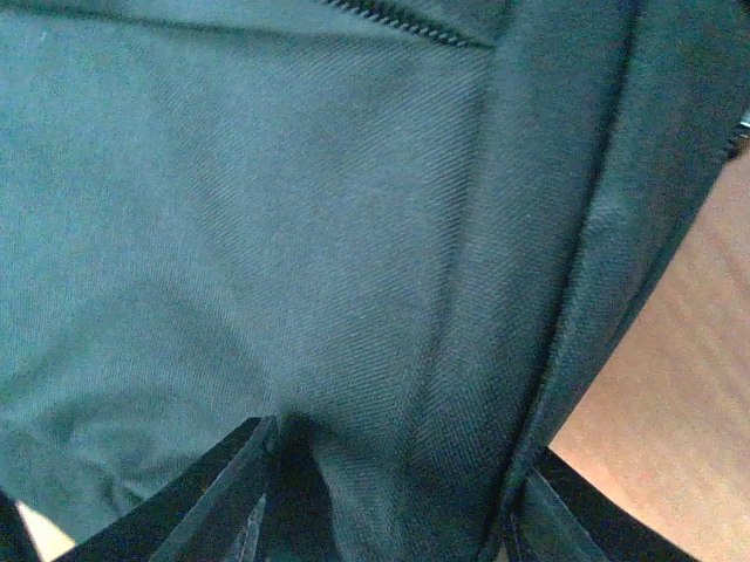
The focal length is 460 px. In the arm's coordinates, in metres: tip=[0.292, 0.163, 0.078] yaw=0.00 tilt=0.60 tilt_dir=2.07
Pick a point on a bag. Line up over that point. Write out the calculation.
Bag: pixel (373, 228)
Going straight down, the gripper lands at: (384, 440)
Gap right in the picture ≈ -0.005 m
Gap up in the picture ≈ 0.047 m
Picture right, in the arm's axes = (cos(yaw), sin(yaw)) = (cos(0.00), sin(0.00)) = (1.000, 0.000)
Picture up, in the arm's axes = (-sin(yaw), cos(yaw)) = (0.000, 1.000)
Move = gap right × picture right + gap up × picture up = -0.005 × (1.000, 0.000) + 0.047 × (0.000, 1.000) = (-0.005, 0.047) m
Goal = tip + move = (0.292, 0.163) + (-0.005, 0.047) = (0.287, 0.210) m
Distance to move = √((-0.005)² + 0.047²) = 0.047 m
Lined up to begin with (within 0.02 m)? 0.047 ≥ 0.02, so no
